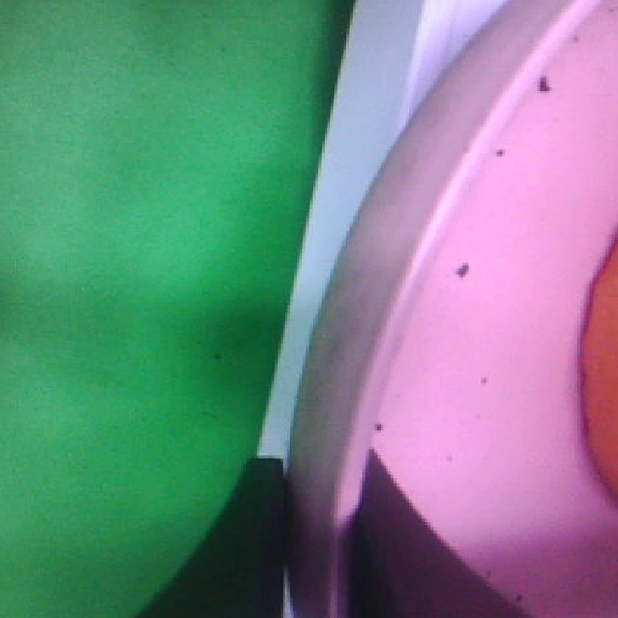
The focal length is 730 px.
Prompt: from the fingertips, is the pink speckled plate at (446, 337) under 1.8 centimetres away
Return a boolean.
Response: false

